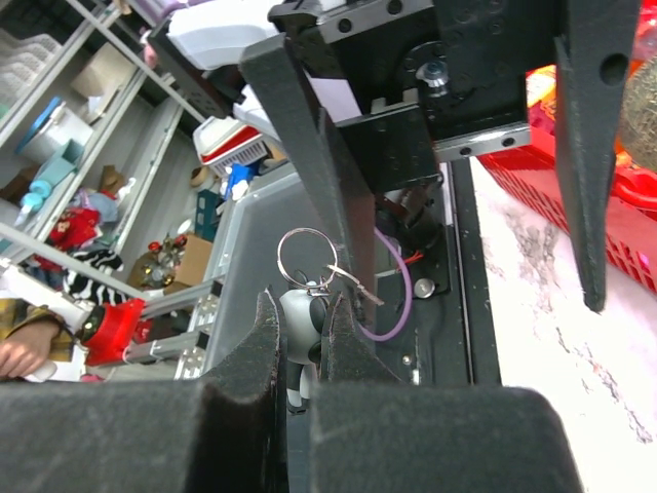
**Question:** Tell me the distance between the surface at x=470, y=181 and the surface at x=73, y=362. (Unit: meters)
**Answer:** 0.942 meters

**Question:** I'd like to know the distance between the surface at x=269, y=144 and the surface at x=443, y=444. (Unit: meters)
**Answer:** 2.056 meters

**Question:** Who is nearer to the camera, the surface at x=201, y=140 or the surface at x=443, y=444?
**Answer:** the surface at x=443, y=444

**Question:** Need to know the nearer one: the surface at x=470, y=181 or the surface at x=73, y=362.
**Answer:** the surface at x=470, y=181

